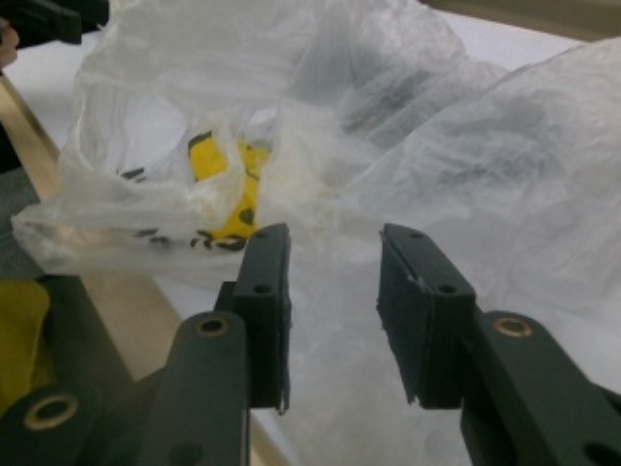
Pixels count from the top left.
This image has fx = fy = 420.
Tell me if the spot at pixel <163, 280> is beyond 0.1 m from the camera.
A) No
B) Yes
B
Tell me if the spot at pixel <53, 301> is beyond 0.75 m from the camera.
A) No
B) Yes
A
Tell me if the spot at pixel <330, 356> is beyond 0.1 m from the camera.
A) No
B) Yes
B
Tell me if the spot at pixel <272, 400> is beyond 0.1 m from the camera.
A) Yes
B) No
B
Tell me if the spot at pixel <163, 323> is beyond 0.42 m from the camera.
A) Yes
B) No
B
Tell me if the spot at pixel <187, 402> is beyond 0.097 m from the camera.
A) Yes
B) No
B
